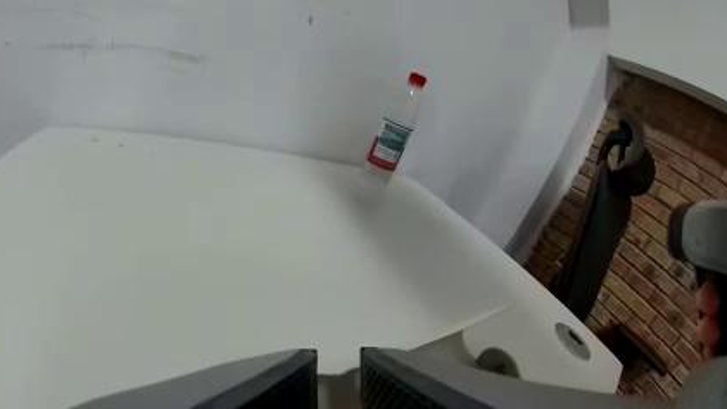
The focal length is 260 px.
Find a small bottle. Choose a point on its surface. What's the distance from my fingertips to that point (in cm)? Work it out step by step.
Where the fingertips would meet: at (354, 333), depth ≈ 11.0 cm
Small bottle: at (389, 147), depth ≈ 49.9 cm
Forward = object depth - fingertip depth = 49.9 - 11.0 = 38.9 cm
Right of the fingertips ≈ 9.5 cm
Down from the fingertips ≈ -18.5 cm
Distance = √(forward² + right² + down²) = √(38.9² + 9.5² + (-18.5)²) = 44.1 cm
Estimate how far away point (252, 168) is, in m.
0.42
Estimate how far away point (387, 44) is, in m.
0.49
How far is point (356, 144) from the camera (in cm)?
59.4
